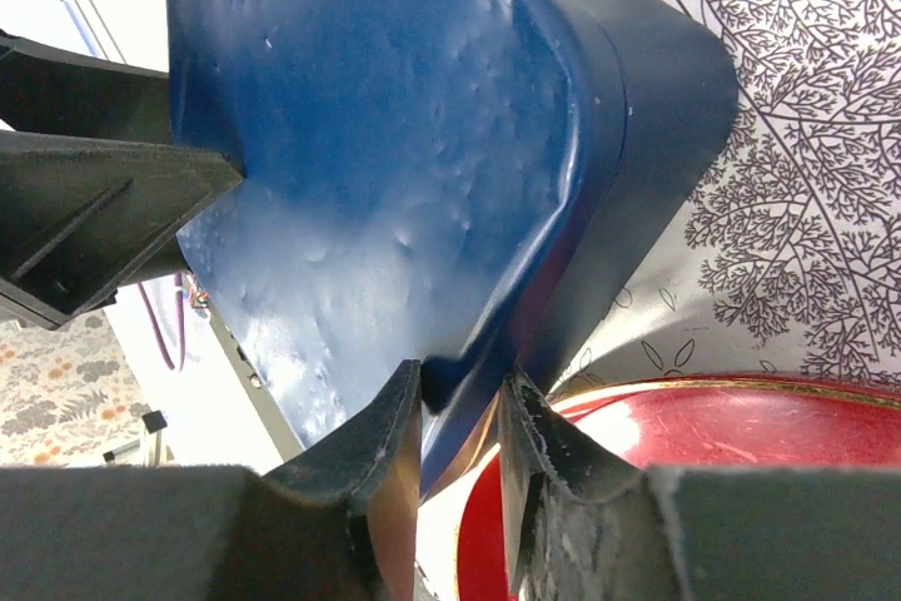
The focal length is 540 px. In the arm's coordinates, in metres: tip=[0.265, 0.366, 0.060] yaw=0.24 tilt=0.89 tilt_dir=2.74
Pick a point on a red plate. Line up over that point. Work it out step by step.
Red plate: at (710, 420)
Going straight down, the gripper lands at: (578, 315)
Error right in the picture ~ 0.049 m
Error up in the picture ~ -0.018 m
Picture right, in the arm's axes = (cos(yaw), sin(yaw)) = (cos(0.24), sin(0.24)) = (0.971, 0.238)
Picture up, in the arm's axes = (-sin(yaw), cos(yaw)) = (-0.238, 0.971)
Move = error right * picture right + error up * picture up = 0.049 * (0.971, 0.238) + (-0.018) * (-0.238, 0.971) = (0.052, -0.006) m
New position = tip + move = (0.265, 0.366) + (0.052, -0.006) = (0.317, 0.360) m
Length of the move = sqrt(0.052**2 + (-0.006)**2) = 0.052 m
Lined up before the move (within 0.02 m)? 0.052 >= 0.02, so no
